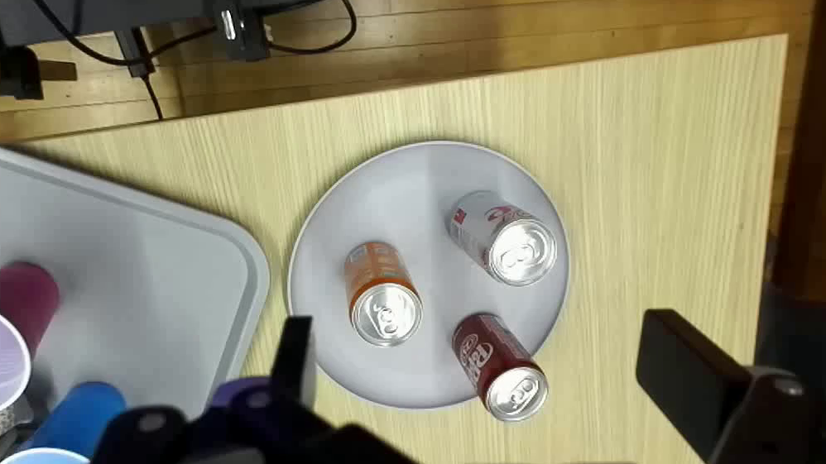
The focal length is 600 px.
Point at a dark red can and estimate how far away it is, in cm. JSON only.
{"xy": [487, 350], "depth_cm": 52.3}
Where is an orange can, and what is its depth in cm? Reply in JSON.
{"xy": [375, 270], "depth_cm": 47.6}
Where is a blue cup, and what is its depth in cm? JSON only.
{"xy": [80, 420], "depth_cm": 49.4}
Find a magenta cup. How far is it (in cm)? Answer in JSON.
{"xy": [19, 303], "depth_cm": 44.3}
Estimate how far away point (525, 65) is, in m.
1.365
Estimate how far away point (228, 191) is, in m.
0.519
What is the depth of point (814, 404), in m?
0.102
